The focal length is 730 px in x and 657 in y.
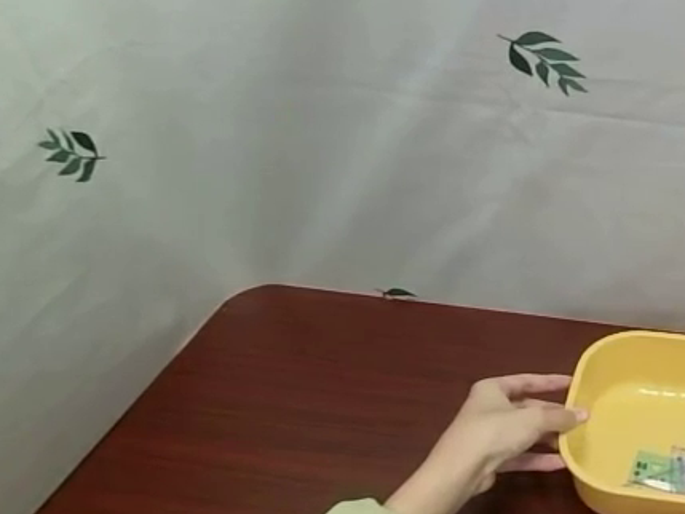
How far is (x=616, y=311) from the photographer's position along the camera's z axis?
2.086 ft

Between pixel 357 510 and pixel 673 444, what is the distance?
251 millimetres

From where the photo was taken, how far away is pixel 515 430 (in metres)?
0.461

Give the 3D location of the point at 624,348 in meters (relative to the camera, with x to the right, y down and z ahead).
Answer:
(0.213, 0.081, 0.551)

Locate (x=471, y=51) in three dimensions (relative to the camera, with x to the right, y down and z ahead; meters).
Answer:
(0.086, -0.161, 0.523)

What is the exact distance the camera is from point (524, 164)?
0.572 meters

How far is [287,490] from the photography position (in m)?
0.592

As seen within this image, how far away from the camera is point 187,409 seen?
2.203 feet

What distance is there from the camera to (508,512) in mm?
532

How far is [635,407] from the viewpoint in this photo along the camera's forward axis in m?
0.537

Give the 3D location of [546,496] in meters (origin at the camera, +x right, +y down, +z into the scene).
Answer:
(0.143, 0.199, 0.532)

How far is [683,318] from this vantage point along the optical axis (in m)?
0.609

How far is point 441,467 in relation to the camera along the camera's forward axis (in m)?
0.443
